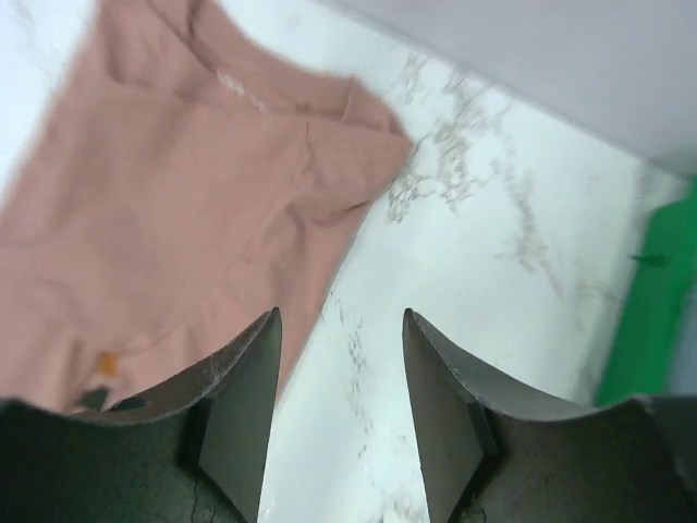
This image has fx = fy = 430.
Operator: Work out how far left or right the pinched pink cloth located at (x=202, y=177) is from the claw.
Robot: Left 0.104 m
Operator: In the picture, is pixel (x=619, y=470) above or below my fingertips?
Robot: Below
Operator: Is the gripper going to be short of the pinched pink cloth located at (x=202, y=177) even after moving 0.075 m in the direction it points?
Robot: Yep
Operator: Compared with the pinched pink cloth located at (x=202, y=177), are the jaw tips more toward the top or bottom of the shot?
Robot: Bottom
